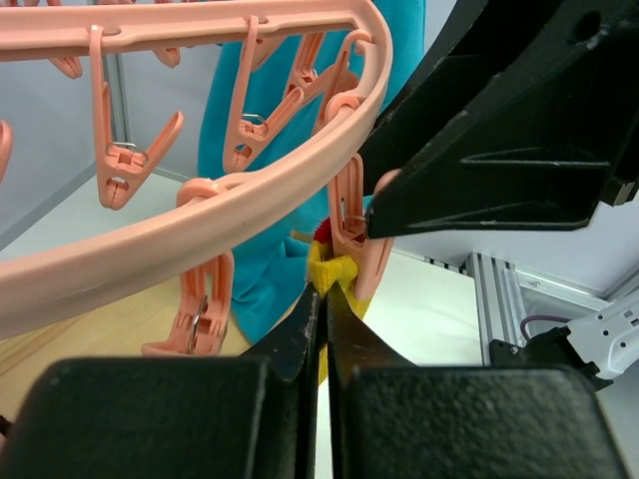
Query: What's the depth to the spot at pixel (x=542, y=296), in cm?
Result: Approx. 73.9 centimetres
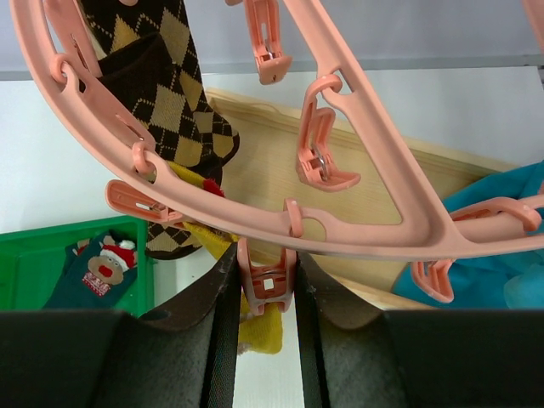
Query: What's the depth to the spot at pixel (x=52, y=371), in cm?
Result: Approx. 3.1 centimetres
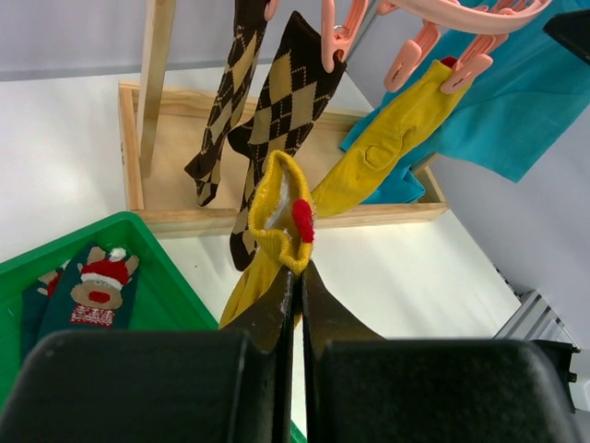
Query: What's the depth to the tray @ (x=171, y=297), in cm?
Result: Approx. 43.1 centimetres
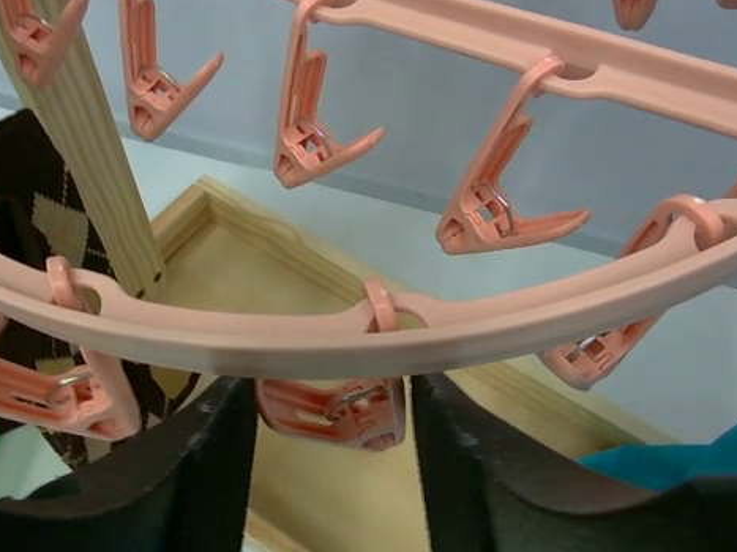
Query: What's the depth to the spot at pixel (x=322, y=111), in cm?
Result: Approx. 62.1 centimetres
